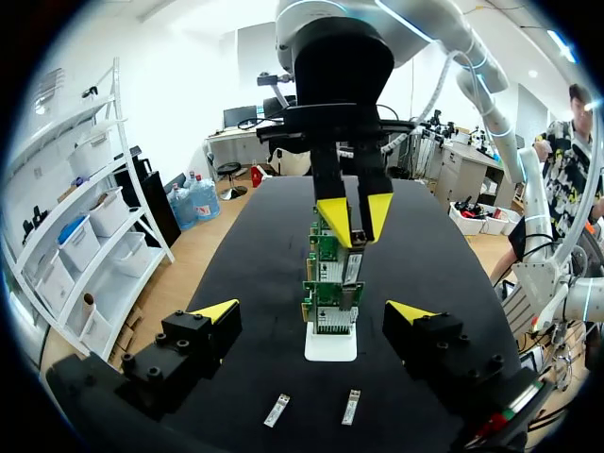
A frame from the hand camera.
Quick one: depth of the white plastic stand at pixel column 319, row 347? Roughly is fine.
Its depth is about 27cm.

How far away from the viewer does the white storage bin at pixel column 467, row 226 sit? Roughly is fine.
I'd estimate 150cm.

